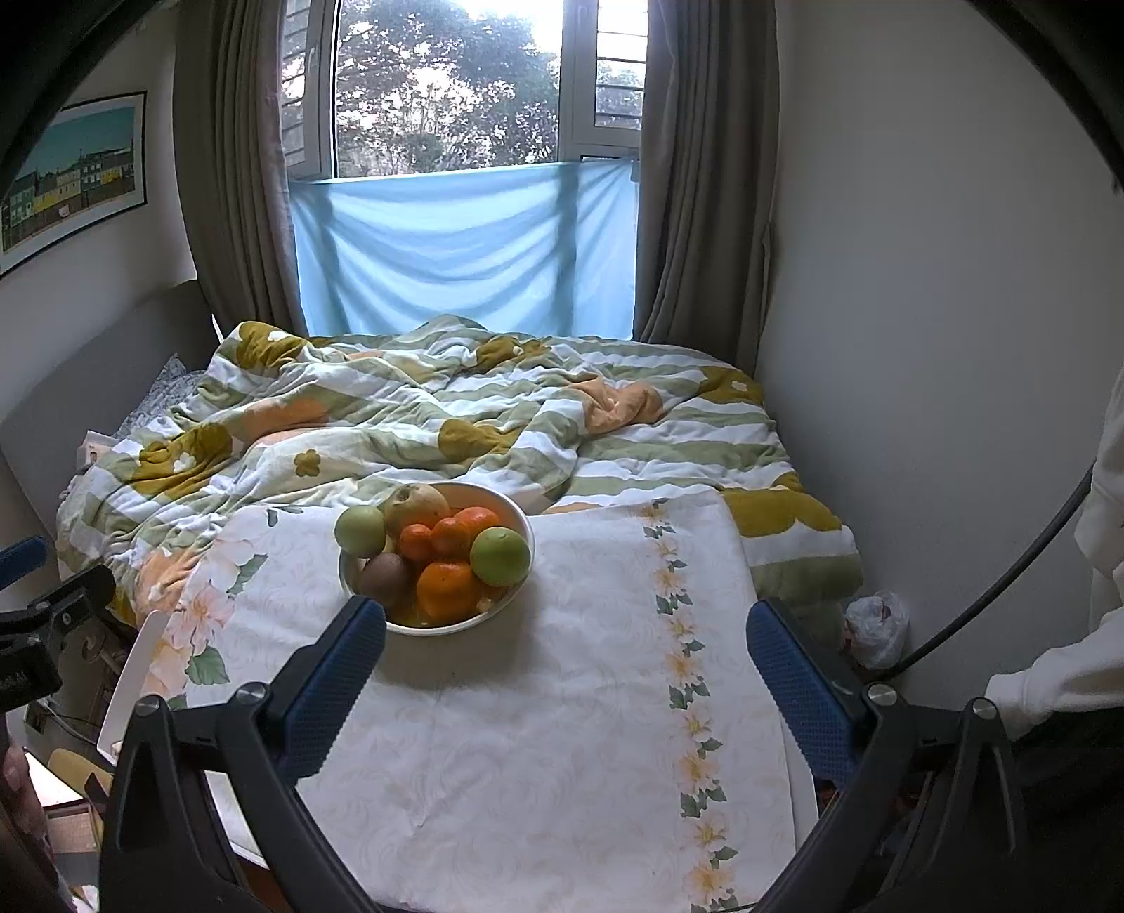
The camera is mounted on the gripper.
### What displacement of the bowl at pixel (462, 496), in camera-frame left/right, up/down and forward/back, would make it coincide with the large green fruit at pixel (501, 553)? Answer in millimetres. No need to be exact.
right 63 mm / down 44 mm / back 124 mm

### Is a finger opening of 100 mm too small for the large green fruit at pixel (501, 553)? (Y/N)
N

### The large green fruit at pixel (501, 553) stays put while the blue cloth at pixel (520, 248) is moved to it. Is that move closer to the camera or farther from the camera?
closer

### The large green fruit at pixel (501, 553) remains still. In the picture, must the blue cloth at pixel (520, 248) travel down or up to get to it?
down

